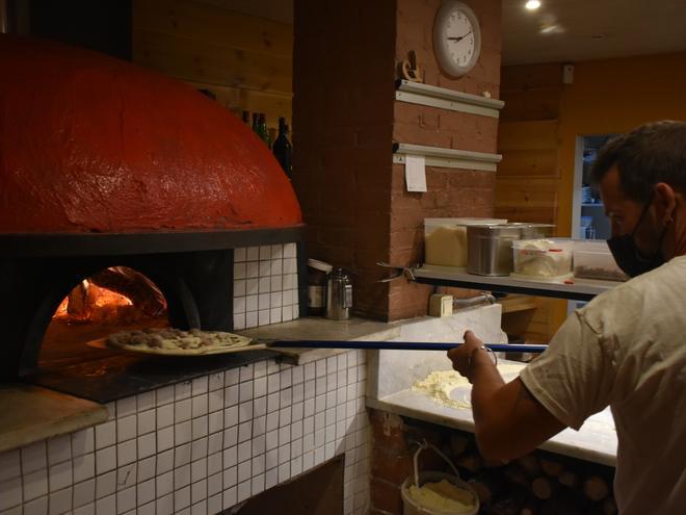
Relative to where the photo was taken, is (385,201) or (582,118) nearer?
(385,201)

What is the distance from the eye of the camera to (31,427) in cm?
162

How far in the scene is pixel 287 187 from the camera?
8.29 ft

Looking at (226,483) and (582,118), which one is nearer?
(226,483)

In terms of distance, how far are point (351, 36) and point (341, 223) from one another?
882 millimetres

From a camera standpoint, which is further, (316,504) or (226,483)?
(316,504)

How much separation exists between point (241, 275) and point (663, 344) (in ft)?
5.74

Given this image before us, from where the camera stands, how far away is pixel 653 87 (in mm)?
5256

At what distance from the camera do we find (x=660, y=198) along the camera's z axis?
128 centimetres

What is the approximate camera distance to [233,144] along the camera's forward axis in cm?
228

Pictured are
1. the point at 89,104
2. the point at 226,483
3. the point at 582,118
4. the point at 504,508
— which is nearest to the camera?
the point at 89,104

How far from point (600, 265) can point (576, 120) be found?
11.8 feet

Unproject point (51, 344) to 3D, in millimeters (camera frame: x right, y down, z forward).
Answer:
(-1116, 334, 2451)

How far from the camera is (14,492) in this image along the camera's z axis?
1669 mm

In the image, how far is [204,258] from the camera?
7.89 ft

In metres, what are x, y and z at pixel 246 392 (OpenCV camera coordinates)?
(-0.35, 0.49, 2.30)

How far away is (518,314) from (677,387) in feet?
15.5

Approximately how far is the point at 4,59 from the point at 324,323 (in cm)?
161

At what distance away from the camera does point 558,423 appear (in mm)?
1293

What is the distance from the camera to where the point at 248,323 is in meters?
2.66

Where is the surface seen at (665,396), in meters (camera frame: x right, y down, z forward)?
(0.60, 0.26, 1.18)

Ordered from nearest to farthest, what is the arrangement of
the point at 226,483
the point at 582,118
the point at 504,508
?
the point at 226,483, the point at 504,508, the point at 582,118

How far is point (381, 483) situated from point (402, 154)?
1511 millimetres
